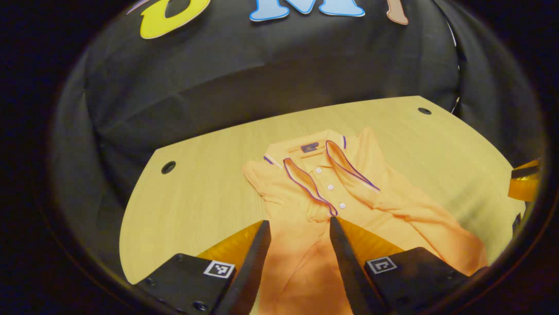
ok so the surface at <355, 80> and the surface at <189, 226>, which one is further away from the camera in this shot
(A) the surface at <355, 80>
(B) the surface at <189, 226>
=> (A) the surface at <355, 80>
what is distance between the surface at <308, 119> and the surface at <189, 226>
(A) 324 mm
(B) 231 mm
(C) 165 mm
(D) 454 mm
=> (D) 454 mm
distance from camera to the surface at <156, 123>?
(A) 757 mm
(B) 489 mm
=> (B) 489 mm
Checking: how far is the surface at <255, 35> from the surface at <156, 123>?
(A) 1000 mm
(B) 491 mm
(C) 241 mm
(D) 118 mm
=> (B) 491 mm
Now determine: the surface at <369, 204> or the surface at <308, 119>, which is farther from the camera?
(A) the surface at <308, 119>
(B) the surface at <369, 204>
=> (A) the surface at <308, 119>
